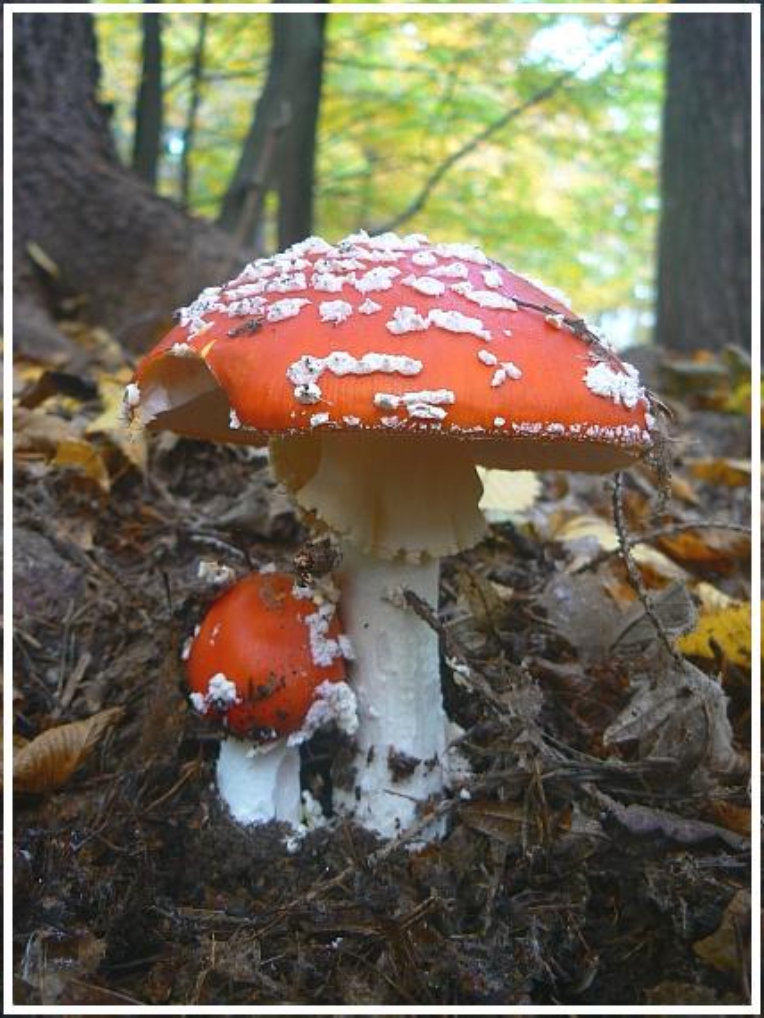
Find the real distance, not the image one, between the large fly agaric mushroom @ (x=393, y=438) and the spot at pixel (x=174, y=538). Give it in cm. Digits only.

13.6

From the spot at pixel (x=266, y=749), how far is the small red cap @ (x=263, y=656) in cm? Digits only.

2.6

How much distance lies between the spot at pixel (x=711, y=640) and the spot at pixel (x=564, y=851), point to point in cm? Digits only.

8.6

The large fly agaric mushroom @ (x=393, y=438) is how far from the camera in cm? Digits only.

35.0

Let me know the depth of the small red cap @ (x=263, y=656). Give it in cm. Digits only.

34.6

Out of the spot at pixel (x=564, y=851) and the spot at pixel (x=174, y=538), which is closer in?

spot at pixel (x=564, y=851)

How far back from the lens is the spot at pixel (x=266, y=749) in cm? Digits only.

35.4

